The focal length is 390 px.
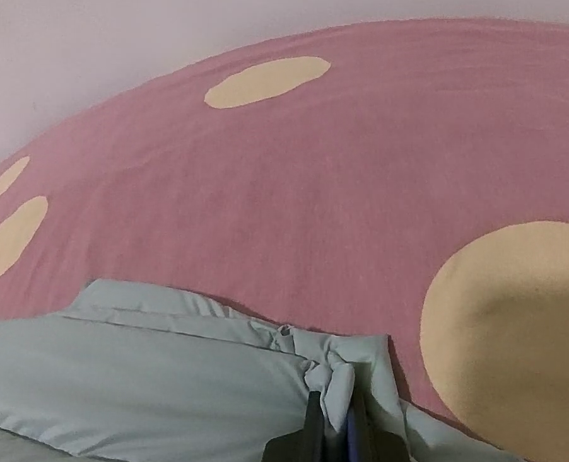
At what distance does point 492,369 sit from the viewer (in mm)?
93

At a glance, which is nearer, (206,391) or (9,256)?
(206,391)

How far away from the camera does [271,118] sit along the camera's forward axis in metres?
0.247

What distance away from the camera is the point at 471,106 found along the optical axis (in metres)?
0.200

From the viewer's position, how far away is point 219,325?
13.4 cm

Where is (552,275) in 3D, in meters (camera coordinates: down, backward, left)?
(0.011, -0.109, -0.091)

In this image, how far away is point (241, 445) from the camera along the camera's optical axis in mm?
101

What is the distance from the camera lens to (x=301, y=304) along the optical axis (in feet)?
0.430

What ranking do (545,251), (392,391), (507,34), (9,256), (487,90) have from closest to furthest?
1. (392,391)
2. (545,251)
3. (487,90)
4. (9,256)
5. (507,34)

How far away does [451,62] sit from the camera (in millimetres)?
255

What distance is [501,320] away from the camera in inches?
4.07

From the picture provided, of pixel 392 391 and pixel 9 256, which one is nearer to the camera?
pixel 392 391

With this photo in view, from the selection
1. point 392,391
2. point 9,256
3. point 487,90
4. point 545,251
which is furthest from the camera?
point 9,256

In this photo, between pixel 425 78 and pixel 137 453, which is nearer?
pixel 137 453

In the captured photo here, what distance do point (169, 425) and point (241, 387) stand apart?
2.8cm

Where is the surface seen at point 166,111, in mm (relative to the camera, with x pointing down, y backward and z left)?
(-111, -330, 107)

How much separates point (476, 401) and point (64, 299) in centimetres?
19.6

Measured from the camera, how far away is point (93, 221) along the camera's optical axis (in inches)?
9.03

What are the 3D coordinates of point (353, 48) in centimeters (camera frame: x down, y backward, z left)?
(-16.6, -31.7, -5.5)

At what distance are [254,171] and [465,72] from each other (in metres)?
0.166

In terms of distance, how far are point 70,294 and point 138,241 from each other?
0.047 m

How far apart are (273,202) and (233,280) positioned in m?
0.046

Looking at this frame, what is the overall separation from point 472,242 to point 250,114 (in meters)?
0.181
